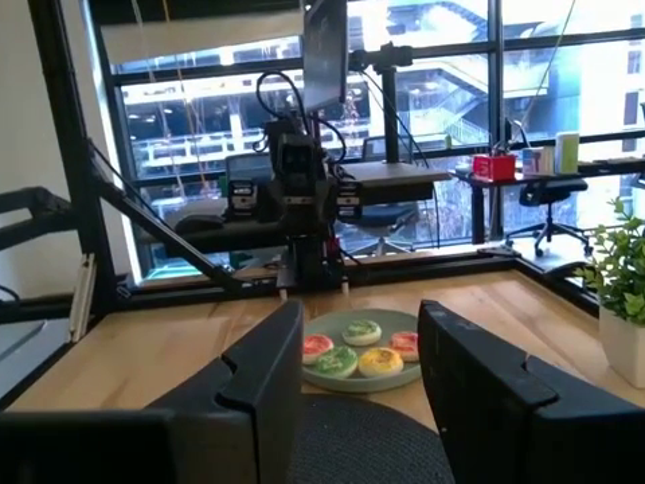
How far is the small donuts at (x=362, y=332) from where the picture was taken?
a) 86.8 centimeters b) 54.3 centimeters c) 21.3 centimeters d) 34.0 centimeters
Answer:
b) 54.3 centimeters
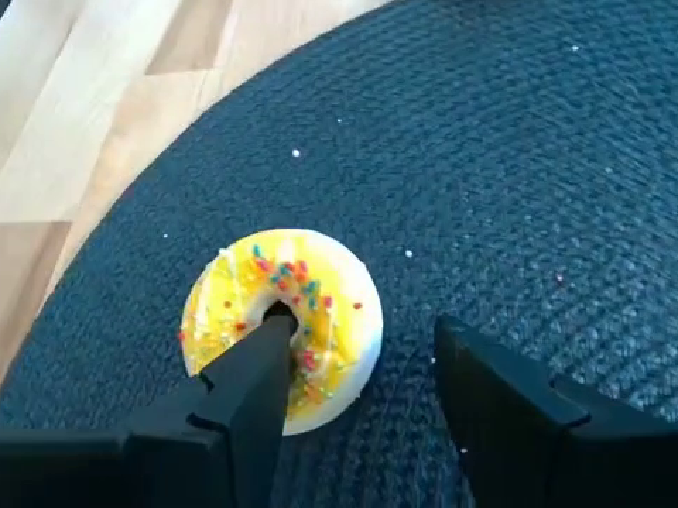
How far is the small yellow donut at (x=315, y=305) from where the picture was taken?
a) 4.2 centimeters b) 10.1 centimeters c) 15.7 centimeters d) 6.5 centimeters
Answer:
b) 10.1 centimeters
